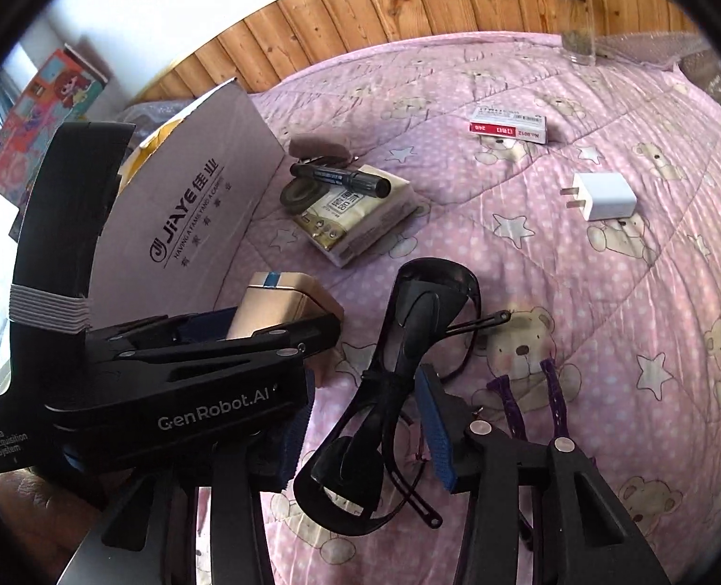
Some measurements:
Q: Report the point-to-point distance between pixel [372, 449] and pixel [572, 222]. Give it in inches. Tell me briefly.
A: Just about 7.2 in.
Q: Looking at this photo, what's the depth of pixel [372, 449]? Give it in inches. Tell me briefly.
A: I'd estimate 4.6 in.
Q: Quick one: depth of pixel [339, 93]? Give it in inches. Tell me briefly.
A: 14.8 in, roughly.
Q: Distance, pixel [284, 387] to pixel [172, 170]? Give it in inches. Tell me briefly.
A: Estimated: 8.0 in.
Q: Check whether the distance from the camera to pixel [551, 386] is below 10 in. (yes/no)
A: Yes.
